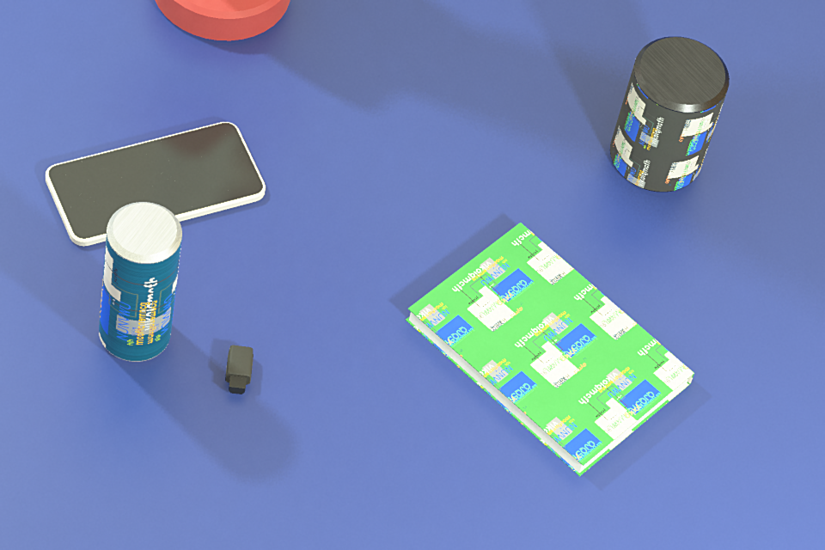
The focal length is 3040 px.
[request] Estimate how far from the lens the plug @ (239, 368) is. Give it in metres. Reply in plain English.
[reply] 2.23 meters from the camera.
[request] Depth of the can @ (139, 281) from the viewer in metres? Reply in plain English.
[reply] I'd estimate 2.15 meters.
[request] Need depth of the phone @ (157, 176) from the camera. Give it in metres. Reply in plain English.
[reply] 2.33 meters, roughly.
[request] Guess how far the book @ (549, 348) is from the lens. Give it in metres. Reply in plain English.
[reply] 2.27 meters.
